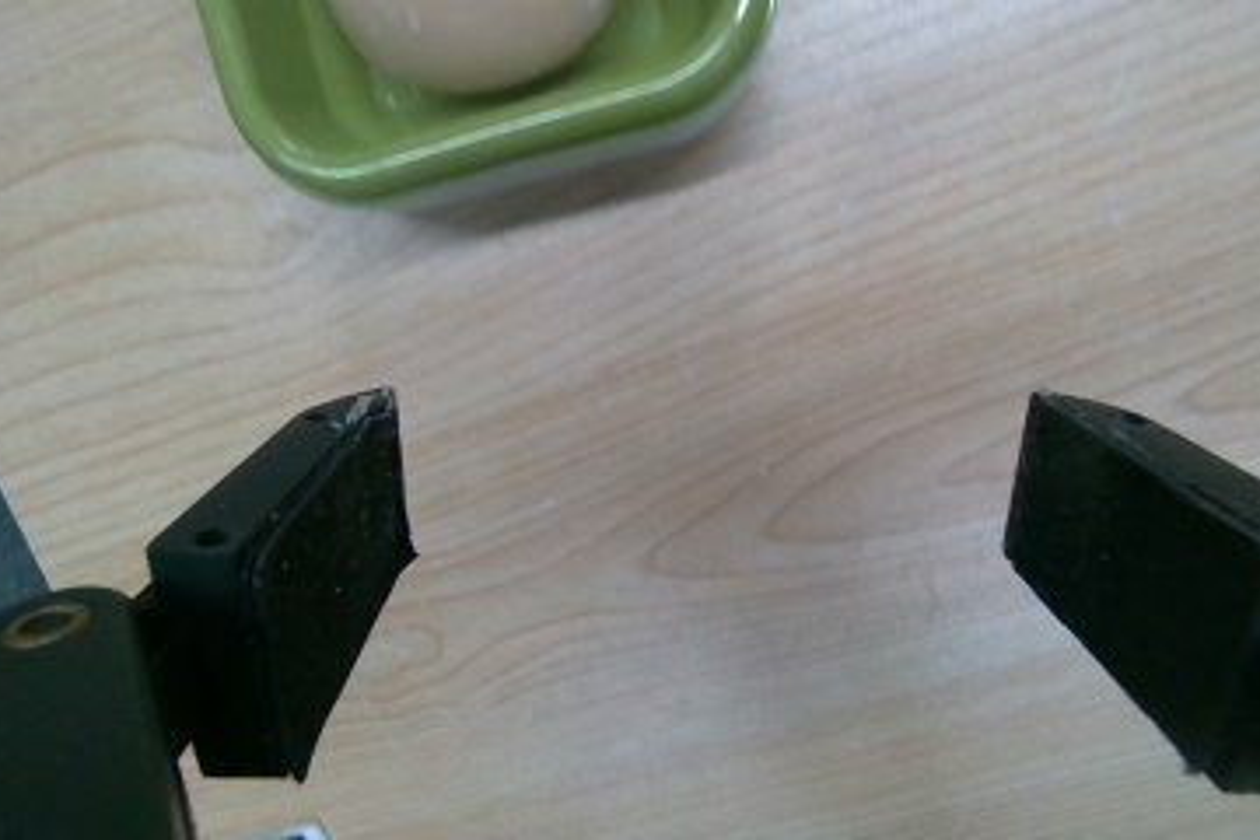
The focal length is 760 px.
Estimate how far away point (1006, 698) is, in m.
0.170
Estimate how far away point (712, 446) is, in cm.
16.6
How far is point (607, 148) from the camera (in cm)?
13.0
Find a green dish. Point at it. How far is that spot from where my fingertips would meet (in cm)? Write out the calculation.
Where the fingertips would meet: at (698, 434), depth ~ 11.2 cm
Green dish: at (264, 82), depth ~ 12.5 cm
Forward = object depth - fingertip depth = 12.5 - 11.2 = 1.3 cm
Right of the fingertips ~ -7.1 cm
Down from the fingertips ~ -5.8 cm
Distance = sqrt(forward**2 + right**2 + down**2) = sqrt(1.3**2 + (-7.1)**2 + (-5.8)**2) = 9.3 cm
